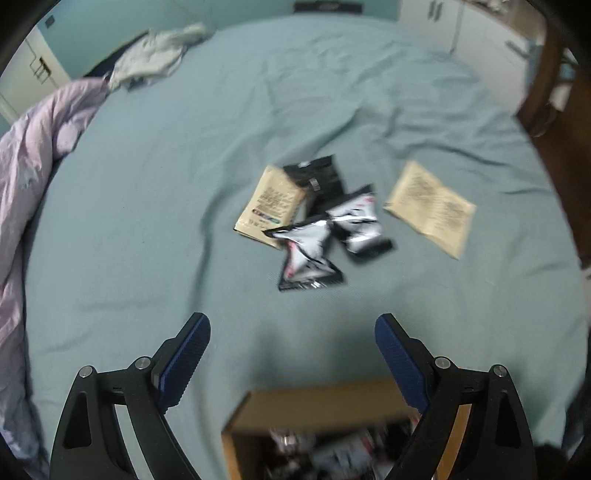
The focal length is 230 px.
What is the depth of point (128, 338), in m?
0.188
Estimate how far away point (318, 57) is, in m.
0.310
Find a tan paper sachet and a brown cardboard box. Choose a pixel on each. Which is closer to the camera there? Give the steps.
Tan paper sachet: at (276, 200), depth ~ 21.3 cm
Brown cardboard box: at (364, 404), depth ~ 12.4 cm
Depths: 12.4 < 21.3
Closer: brown cardboard box
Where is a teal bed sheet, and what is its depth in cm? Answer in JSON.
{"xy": [134, 245], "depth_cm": 21.8}
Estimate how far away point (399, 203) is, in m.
0.210
